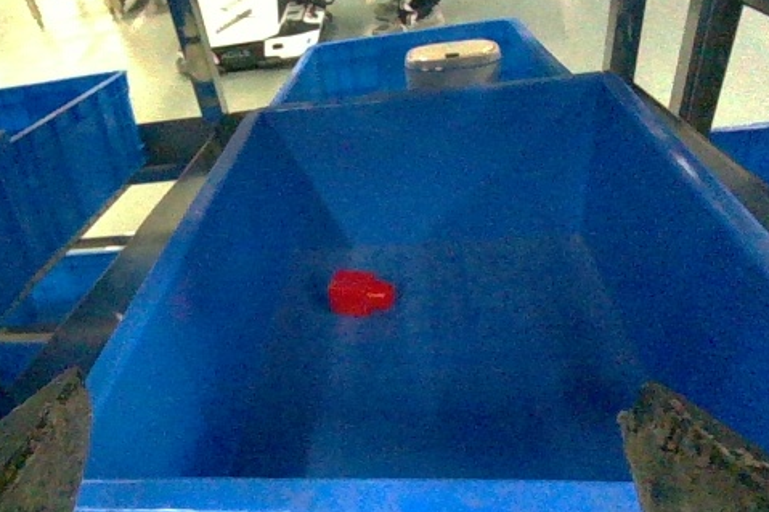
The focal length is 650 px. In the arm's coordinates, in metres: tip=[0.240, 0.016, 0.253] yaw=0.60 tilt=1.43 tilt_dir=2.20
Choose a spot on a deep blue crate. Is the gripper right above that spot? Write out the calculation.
Deep blue crate: pixel (416, 509)
Where the gripper would land: below the picture
Offset right in the picture ≈ 0.007 m
Offset up in the picture ≈ 0.057 m
Picture right, in the arm's axes = (cos(yaw), sin(yaw)) = (cos(0.60), sin(0.60)) = (0.825, 0.565)
Picture up, in the arm's axes = (-sin(yaw), cos(yaw)) = (-0.565, 0.825)
Move = offset right × picture right + offset up × picture up = 0.007 × (0.825, 0.565) + 0.057 × (-0.565, 0.825) = (-0.026, 0.051) m
Target = tip + move = (0.240, 0.016) + (-0.026, 0.051) = (0.214, 0.067) m
Length of the move = √((-0.026)² + 0.051²) = 0.057 m
Lined up (within 0.02 m)? 0.057 ≥ 0.02, so no
